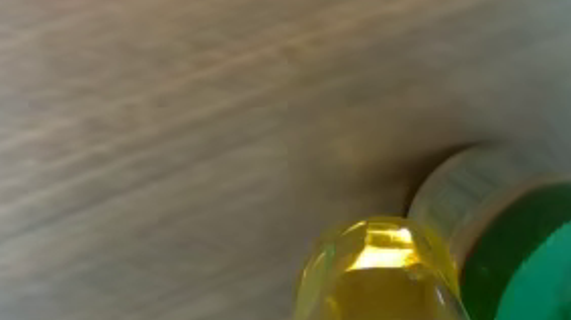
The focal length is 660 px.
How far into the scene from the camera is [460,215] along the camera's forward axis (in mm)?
191

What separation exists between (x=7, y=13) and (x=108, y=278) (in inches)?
3.45

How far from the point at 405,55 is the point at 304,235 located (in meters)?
0.07

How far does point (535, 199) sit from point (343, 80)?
0.277 feet

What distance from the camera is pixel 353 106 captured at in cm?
23.1

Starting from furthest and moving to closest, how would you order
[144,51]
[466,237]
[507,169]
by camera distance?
[144,51] > [507,169] > [466,237]

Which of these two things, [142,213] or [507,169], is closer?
[507,169]

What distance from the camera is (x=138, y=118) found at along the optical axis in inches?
8.90

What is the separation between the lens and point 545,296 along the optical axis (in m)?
0.16

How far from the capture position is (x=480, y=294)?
164 millimetres

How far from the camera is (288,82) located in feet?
0.75

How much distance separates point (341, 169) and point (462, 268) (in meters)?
0.07

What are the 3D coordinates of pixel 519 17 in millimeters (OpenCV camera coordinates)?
(84, -52, 229)

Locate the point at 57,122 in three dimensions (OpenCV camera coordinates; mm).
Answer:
(-69, -11, 224)

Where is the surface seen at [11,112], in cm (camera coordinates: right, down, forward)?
(-8.2, -1.4, 22.3)

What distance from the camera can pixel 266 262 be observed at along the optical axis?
24.0 centimetres

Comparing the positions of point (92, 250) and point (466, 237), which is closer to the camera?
point (466, 237)

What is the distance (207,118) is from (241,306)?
6.9 centimetres

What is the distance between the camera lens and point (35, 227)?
0.23 metres

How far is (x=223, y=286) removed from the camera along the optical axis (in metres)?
0.24

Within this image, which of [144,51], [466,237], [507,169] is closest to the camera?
[466,237]

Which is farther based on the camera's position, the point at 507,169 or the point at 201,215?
the point at 201,215

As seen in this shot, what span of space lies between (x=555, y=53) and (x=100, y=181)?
16.5 cm
